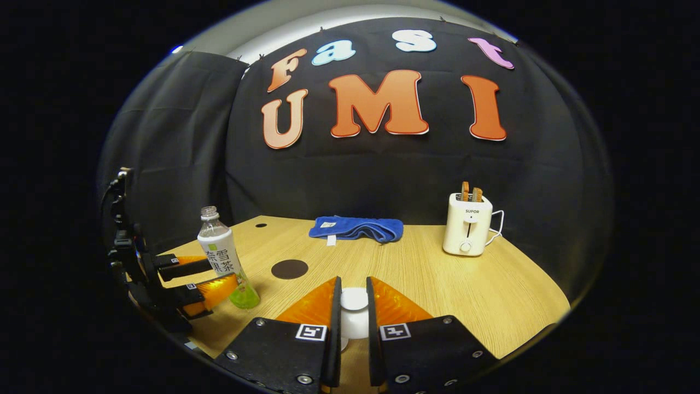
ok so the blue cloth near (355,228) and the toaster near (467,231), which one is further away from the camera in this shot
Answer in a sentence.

It's the blue cloth.

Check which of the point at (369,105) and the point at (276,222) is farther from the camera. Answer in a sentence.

The point at (276,222) is deeper.

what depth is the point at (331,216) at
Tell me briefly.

746mm.

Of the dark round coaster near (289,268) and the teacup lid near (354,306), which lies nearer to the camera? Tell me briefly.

The teacup lid, by the look of it.

